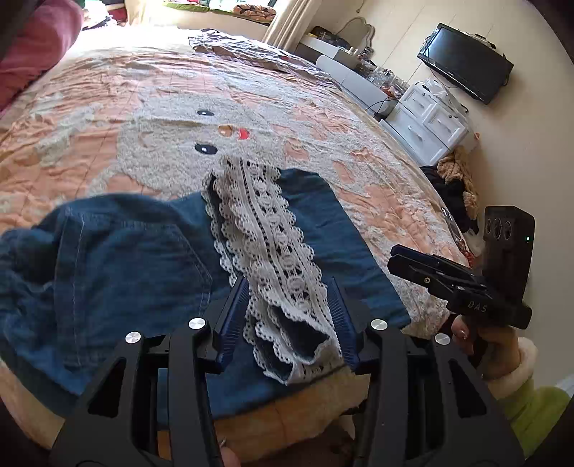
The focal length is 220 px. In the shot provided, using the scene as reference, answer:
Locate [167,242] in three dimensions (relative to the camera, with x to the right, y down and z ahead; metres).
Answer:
(-0.089, 0.010, 0.150)

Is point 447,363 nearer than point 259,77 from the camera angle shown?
Yes

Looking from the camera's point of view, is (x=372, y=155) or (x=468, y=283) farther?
(x=372, y=155)

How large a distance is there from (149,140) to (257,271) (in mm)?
226

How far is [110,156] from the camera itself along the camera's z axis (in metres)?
0.191

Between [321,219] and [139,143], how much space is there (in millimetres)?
251

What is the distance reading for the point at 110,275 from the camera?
104mm

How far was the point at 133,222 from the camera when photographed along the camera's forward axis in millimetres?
139

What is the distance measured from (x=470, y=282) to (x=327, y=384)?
15.6cm

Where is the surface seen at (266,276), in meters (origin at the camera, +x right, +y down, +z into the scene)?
(-0.015, 0.034, 0.161)

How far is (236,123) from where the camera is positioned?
333 mm

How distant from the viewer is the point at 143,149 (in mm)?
219

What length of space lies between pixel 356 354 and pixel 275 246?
119mm

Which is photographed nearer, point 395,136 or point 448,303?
point 448,303

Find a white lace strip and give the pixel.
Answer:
(276, 252)

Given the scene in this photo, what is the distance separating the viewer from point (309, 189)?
0.268 meters

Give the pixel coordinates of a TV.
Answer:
(466, 61)

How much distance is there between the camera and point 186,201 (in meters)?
0.184

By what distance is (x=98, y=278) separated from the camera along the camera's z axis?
3.77 inches
